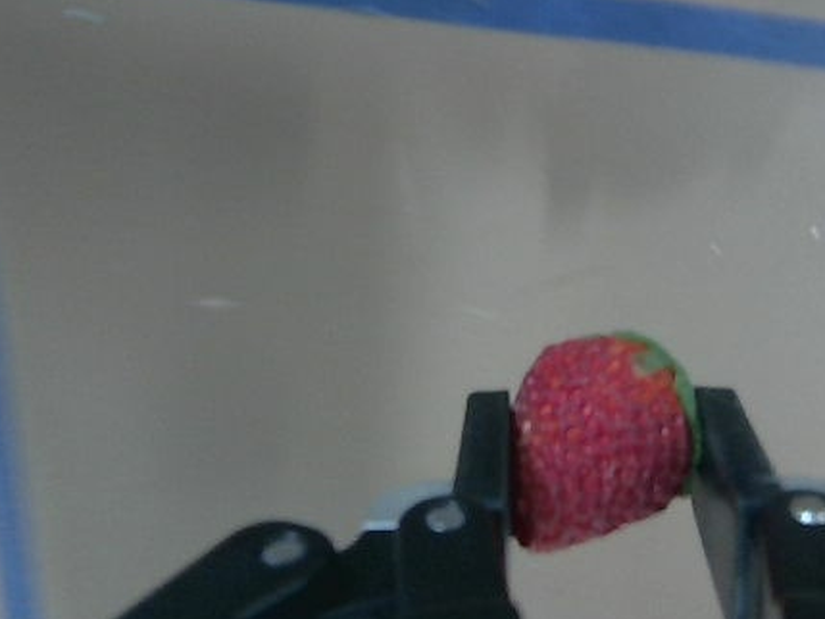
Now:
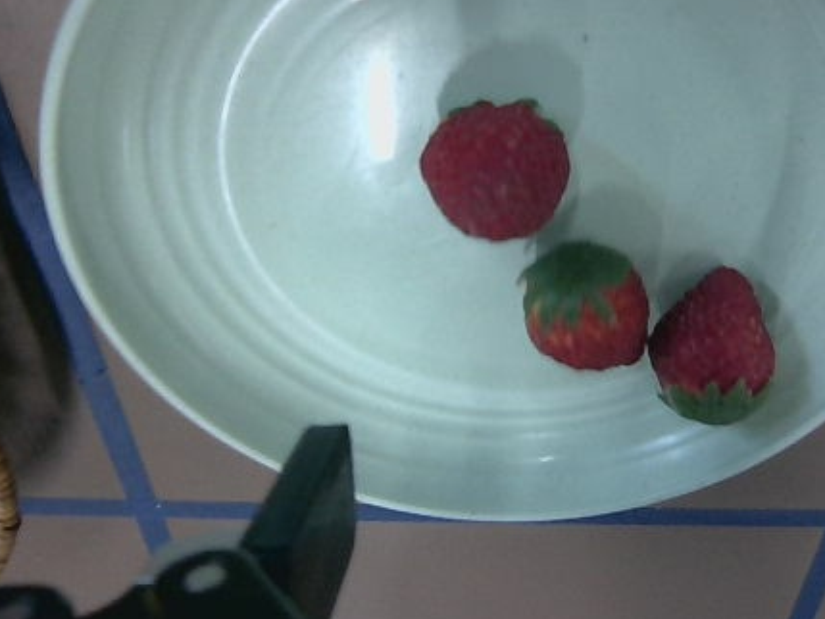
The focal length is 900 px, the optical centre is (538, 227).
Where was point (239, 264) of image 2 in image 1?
out of view
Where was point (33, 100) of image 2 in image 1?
out of view
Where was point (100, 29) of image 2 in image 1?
out of view
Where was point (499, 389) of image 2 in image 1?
out of view
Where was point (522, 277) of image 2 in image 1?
out of view
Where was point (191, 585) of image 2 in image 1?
on the gripper
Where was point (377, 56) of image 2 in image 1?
out of view
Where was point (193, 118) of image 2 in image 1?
out of view
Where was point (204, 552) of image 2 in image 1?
on the gripper
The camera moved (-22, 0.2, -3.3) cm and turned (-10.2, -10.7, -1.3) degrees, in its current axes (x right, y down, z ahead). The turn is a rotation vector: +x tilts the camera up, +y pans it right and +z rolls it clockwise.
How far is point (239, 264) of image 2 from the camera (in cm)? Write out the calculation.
Match in image 1: out of view, so can't triangulate
Depth by eye ≈ 22.1 cm
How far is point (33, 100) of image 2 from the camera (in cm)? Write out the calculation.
Match in image 1: out of view, so can't triangulate
Depth by eye ≈ 20.4 cm
